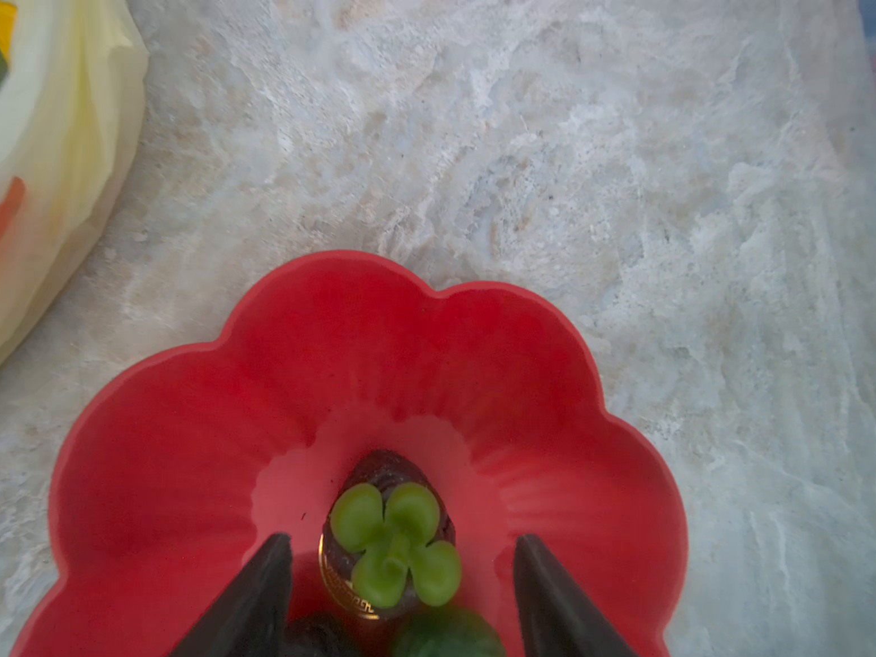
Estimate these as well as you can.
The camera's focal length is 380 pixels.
### What is the depth value of the red plate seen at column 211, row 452?
~16.9 cm

### How far forward, along the gripper's axis, is the pale yellow plastic bag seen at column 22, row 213 from the tips of the jaws?
~7.4 cm

### what's the side-to-side gap from the fingers to the pale yellow plastic bag
13.6 cm left

### in gripper-cam coordinates, is the pale yellow plastic bag an up move or a down move?
up

### Is the red plate left or right of the robot hand?
left

